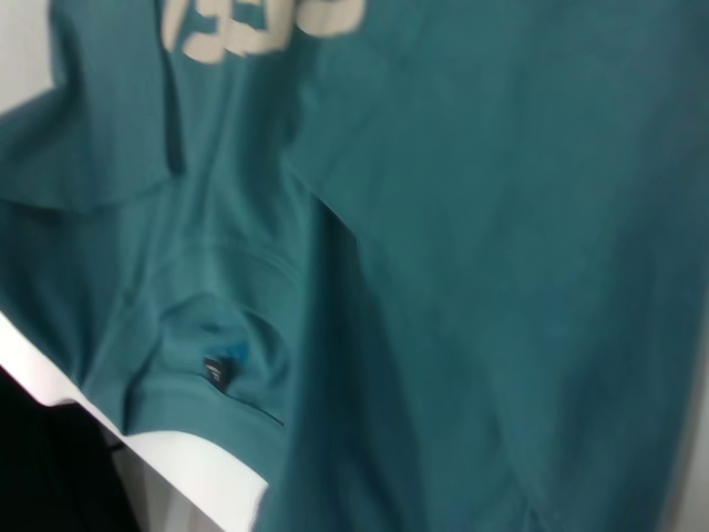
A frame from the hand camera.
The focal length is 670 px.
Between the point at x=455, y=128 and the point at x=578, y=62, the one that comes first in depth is the point at x=578, y=62.
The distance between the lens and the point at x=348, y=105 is 26.3 centimetres.
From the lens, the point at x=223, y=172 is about 30.3 centimetres away.
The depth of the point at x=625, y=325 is 18.9 centimetres.
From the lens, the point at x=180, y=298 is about 35.5 centimetres away.
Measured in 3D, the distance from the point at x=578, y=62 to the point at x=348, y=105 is 9.6 centimetres.
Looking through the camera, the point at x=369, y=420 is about 25.7 centimetres away.
